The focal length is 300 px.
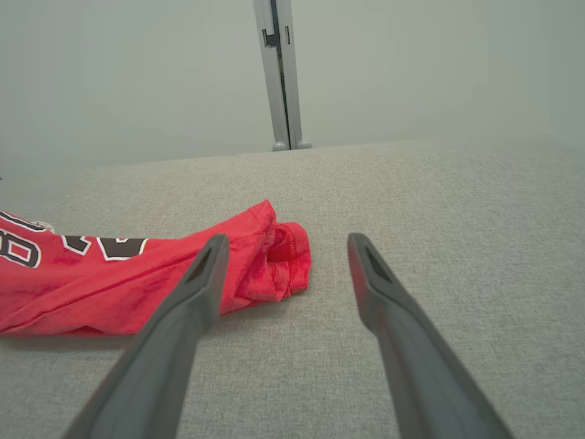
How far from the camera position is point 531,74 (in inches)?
26.93

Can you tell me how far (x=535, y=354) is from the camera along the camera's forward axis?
188 mm

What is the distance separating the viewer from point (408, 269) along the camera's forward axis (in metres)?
0.24

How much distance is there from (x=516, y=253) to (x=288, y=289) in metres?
0.19

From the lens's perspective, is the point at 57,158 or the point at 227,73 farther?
the point at 57,158

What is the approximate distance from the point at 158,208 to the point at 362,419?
297 millimetres

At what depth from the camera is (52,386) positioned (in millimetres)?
197

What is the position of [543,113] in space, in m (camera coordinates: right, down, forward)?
(0.602, -0.254, 0.731)

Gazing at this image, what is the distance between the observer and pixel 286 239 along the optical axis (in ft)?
0.80

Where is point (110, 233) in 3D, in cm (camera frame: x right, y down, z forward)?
(-19.9, 1.6, 31.9)

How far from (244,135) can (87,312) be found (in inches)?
27.09

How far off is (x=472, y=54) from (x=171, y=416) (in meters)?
0.84

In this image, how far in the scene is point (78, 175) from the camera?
1.568 ft

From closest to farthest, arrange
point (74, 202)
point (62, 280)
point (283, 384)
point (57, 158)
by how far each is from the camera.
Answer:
1. point (283, 384)
2. point (62, 280)
3. point (74, 202)
4. point (57, 158)

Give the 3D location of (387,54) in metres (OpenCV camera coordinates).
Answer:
(0.213, -0.370, 0.679)

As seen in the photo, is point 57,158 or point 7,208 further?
point 57,158

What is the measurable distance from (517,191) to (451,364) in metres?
0.33

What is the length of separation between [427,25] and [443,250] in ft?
1.99

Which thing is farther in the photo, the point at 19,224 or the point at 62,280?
the point at 19,224

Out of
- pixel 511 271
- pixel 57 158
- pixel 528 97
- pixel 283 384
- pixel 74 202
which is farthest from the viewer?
pixel 57 158

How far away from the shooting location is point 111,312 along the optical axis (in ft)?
0.63

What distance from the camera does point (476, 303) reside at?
217 millimetres

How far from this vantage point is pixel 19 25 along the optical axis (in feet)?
2.20
